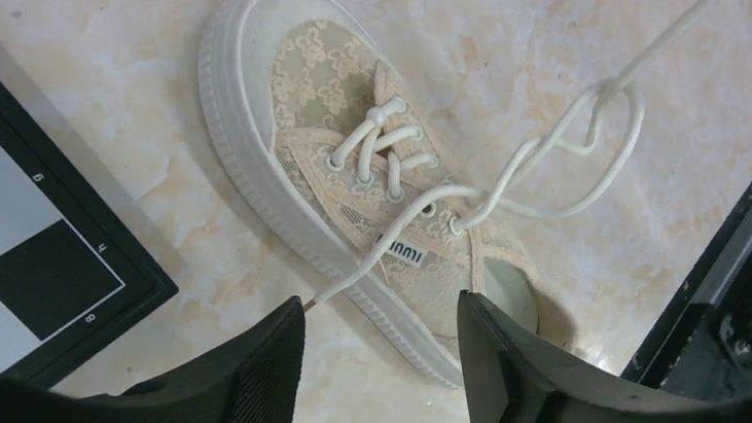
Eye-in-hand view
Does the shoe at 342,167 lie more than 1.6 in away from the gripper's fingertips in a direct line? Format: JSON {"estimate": true}
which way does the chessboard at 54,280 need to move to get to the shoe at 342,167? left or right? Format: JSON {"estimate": "right"}
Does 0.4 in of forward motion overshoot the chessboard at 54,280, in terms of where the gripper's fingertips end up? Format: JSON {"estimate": false}
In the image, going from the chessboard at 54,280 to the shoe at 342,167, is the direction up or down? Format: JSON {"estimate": "up"}
